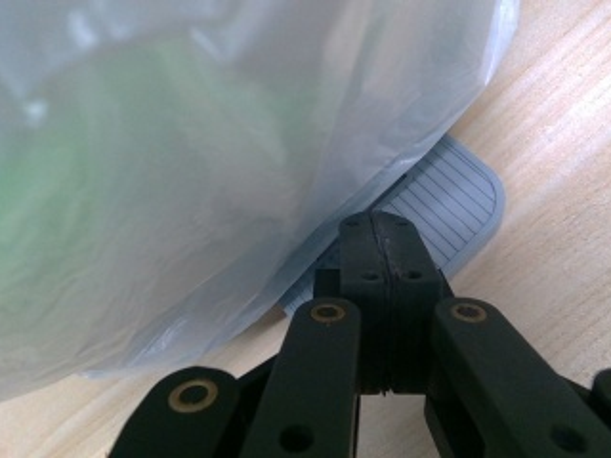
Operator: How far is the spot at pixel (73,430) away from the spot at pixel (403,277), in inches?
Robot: approx. 6 inches
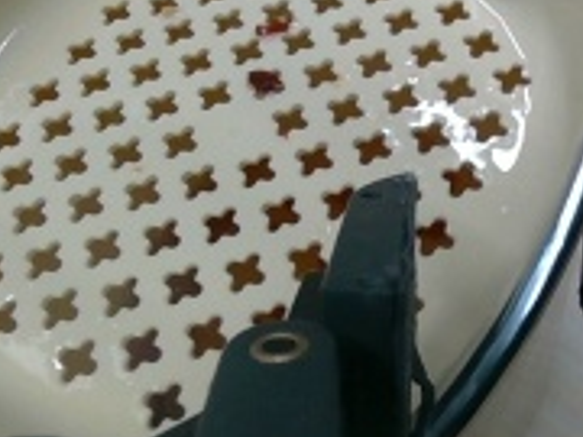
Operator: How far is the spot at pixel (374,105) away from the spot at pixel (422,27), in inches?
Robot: approx. 1 inch
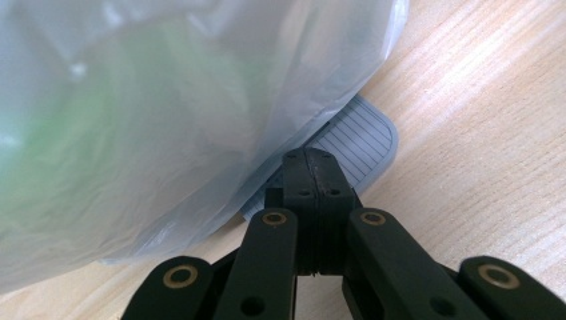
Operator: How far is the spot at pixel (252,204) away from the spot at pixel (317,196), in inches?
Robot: approx. 2 inches
